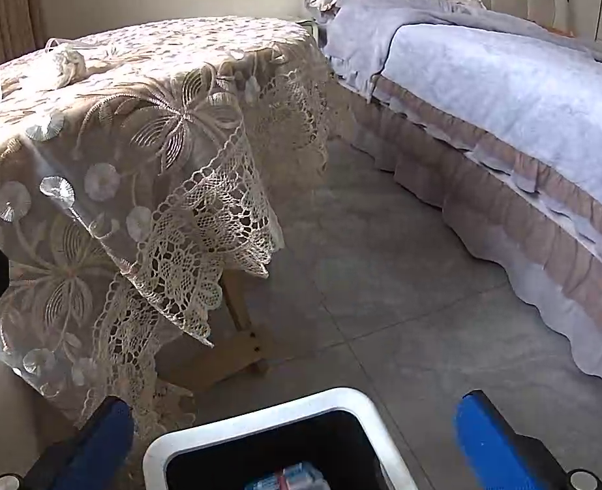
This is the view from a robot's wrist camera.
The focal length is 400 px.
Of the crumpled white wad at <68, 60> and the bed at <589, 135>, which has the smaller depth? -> crumpled white wad
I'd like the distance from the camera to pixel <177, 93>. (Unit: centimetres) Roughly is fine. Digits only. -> 24
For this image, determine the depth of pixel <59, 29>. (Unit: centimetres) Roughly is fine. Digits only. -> 125
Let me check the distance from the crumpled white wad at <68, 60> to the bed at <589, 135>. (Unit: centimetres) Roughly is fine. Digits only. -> 76
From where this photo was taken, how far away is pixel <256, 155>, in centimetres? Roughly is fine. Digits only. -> 32
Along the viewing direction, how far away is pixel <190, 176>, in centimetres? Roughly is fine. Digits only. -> 26
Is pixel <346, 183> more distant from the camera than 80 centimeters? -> Yes.
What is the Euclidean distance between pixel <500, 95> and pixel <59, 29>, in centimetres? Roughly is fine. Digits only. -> 159
